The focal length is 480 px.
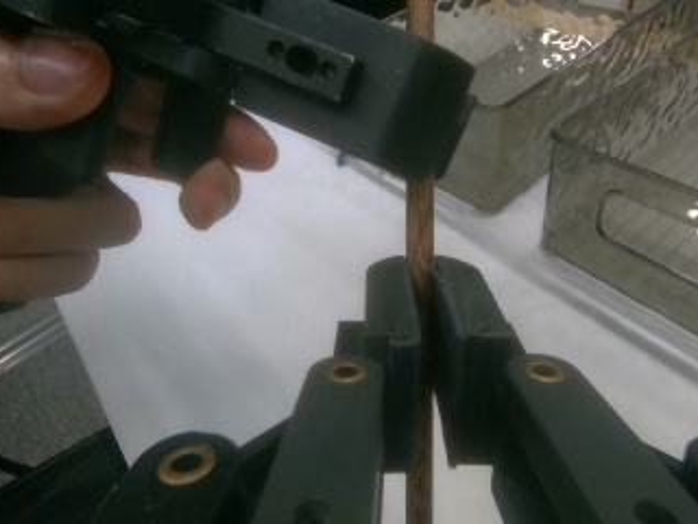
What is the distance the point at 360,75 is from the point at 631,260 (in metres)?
0.20

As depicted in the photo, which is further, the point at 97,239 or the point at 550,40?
the point at 550,40

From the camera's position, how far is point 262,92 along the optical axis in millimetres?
92

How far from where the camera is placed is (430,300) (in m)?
0.09

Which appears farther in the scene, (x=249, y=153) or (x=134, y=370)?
(x=134, y=370)

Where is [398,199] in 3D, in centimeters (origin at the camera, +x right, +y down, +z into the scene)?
(3.5, -4.3, 32.9)

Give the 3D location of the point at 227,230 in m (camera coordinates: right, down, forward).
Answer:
(-0.084, -0.022, 0.338)

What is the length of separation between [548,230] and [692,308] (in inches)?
3.14

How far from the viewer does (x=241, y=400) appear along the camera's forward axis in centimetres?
24.3

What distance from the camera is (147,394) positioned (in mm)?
257

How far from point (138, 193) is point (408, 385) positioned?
0.37 metres

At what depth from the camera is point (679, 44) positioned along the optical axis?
0.26m

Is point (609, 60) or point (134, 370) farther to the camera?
point (609, 60)

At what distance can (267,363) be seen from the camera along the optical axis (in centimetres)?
25.5

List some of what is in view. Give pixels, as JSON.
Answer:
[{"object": "wooden chopstick", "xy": [417, 223]}]

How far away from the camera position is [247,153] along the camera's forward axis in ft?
0.51

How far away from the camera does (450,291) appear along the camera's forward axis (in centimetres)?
8.0

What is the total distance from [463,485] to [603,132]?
0.659 feet
